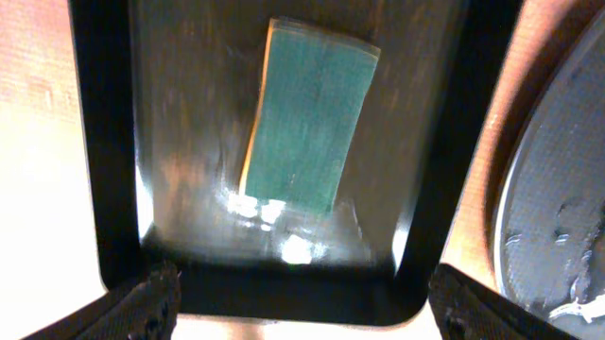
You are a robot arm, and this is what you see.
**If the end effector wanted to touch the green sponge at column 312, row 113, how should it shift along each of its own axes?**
The fingertips need to go 0.2 in to the right, 1.2 in up and 3.1 in forward.

